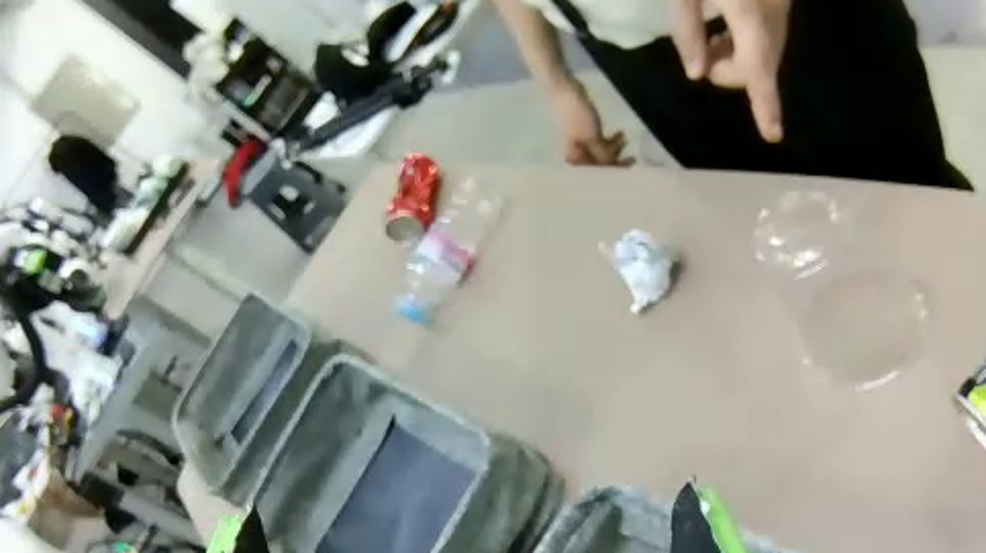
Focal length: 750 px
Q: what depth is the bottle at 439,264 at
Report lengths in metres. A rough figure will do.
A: 0.86 m
